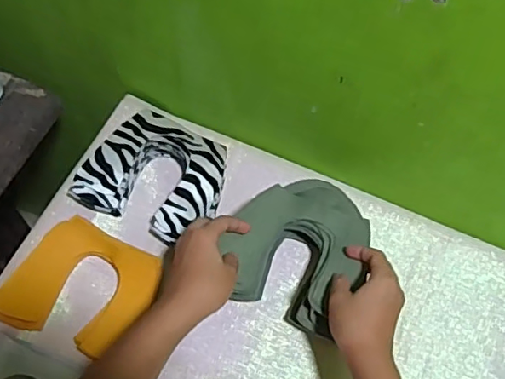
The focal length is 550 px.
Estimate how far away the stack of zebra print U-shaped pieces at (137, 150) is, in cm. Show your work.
Endpoints: (88, 153), (215, 216)
Actual size ~ 16.6 cm
Apparent size = sqrt((215 - 88)**2 + (216 - 153)**2) = 142 px
Distance from the camera = focal length * actual size / apparent size = 550 * 16.6 / 142 = 64.3 cm
